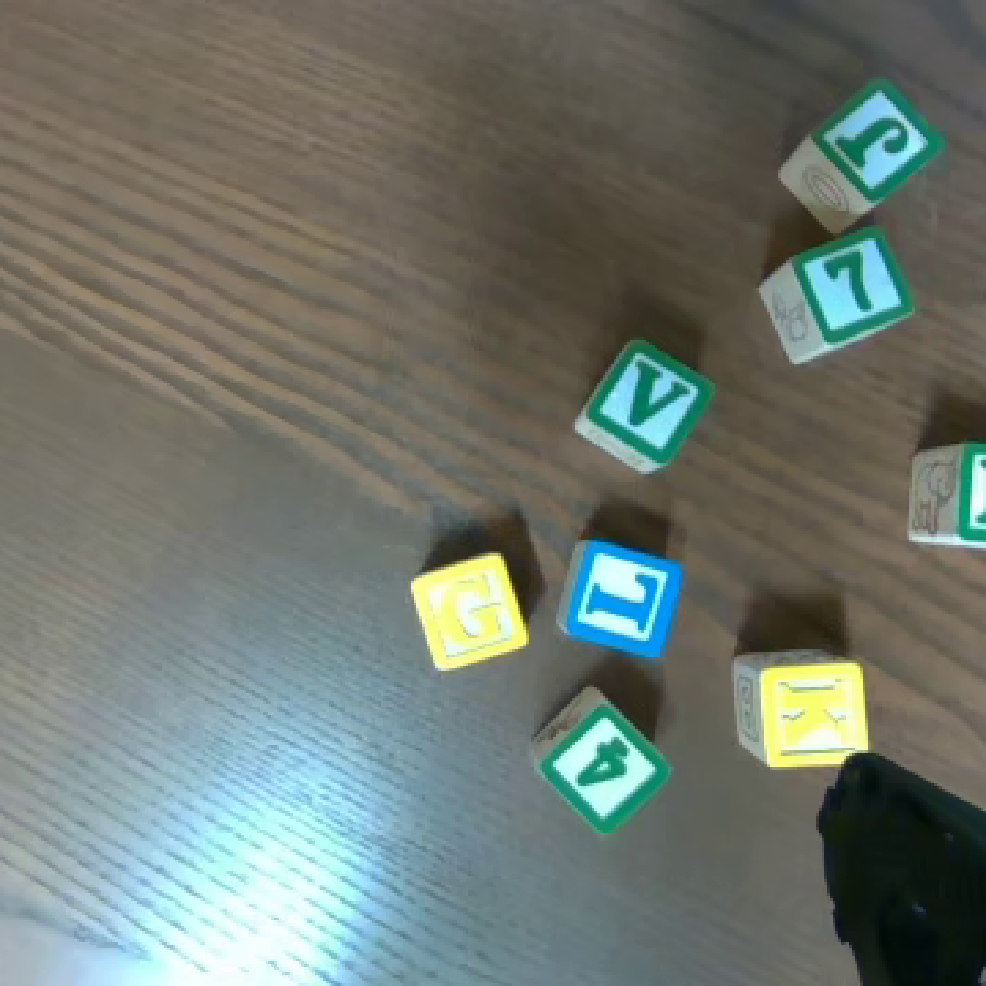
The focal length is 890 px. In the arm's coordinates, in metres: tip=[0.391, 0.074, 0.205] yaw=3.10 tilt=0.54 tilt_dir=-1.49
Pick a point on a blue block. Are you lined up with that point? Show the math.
Blue block: pixel (620, 592)
Where the gripper would land: (423, 648)
Offset right in the image ≈ 0.059 m
Offset up in the image ≈ 0.018 m
Image right, in the arm's axes = (cos(yaw), sin(yaw)) = (cos(3.10), sin(3.10)) = (-0.999, 0.042)
Image up, in the arm's axes = (-sin(yaw), cos(yaw)) = (-0.042, -0.999)
Move = offset right × image right + offset up × image up = 0.059 × (-0.999, 0.042) + 0.018 × (-0.042, -0.999) = (-0.060, -0.016) m
Goal = tip + move = (0.391, 0.074) + (-0.060, -0.016) = (0.331, 0.058) m
Distance to move = √((-0.060)² + (-0.016)²) = 0.062 m
Lined up (within 0.02 m)? 0.062 ≥ 0.02, so no
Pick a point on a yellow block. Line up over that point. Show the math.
Yellow block: pixel (464, 592)
Where the gripper would land: (423, 648)
Offset right in the image ≈ 0.012 m
Offset up in the image ≈ 0.018 m
Image right, in the arm's axes = (cos(yaw), sin(yaw)) = (cos(3.10), sin(3.10)) = (-0.999, 0.042)
Image up, in the arm's axes = (-sin(yaw), cos(yaw)) = (-0.042, -0.999)
Move = offset right × image right + offset up × image up = 0.012 × (-0.999, 0.042) + 0.018 × (-0.042, -0.999) = (-0.013, -0.017) m
Goal = tip + move = (0.391, 0.074) + (-0.013, -0.017) = (0.378, 0.057) m
Distance to move = √((-0.013)² + (-0.017)²) = 0.021 m
Lined up already (within 0.02 m)? 0.021 ≥ 0.02, so no
